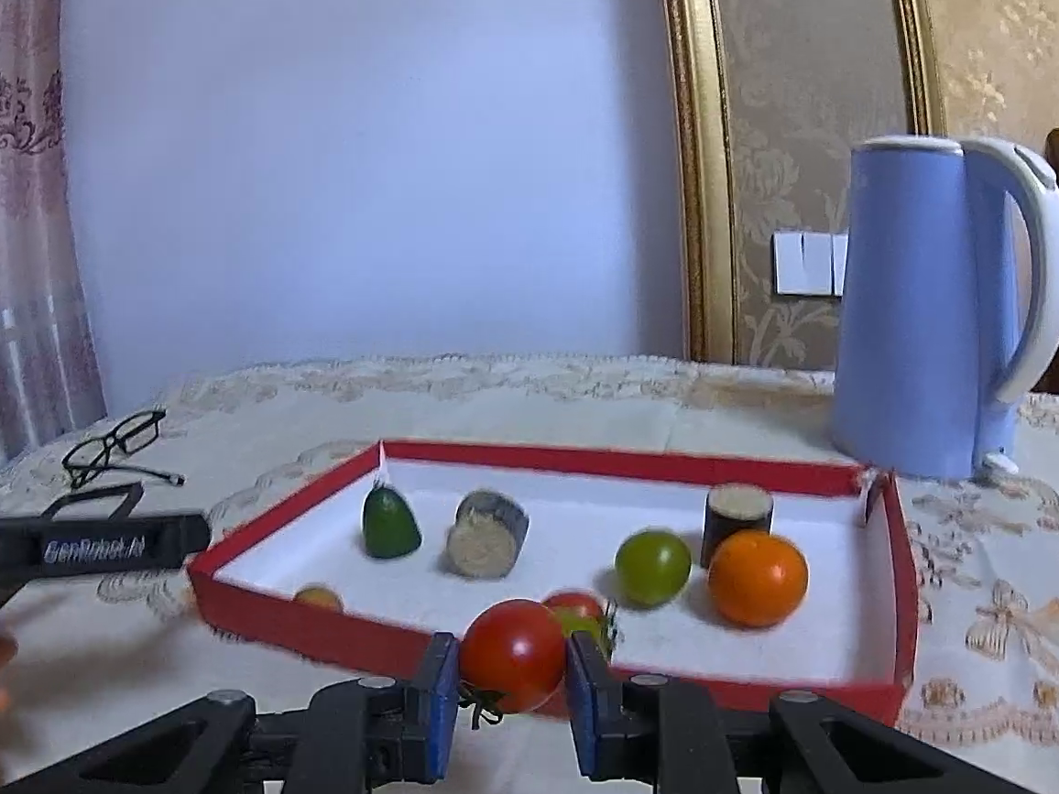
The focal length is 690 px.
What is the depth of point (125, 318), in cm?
124.4
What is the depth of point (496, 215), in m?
1.041
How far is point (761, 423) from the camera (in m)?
0.534
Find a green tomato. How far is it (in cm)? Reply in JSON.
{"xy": [652, 568], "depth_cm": 29.5}
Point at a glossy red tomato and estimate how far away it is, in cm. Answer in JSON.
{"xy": [512, 655], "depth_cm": 13.2}
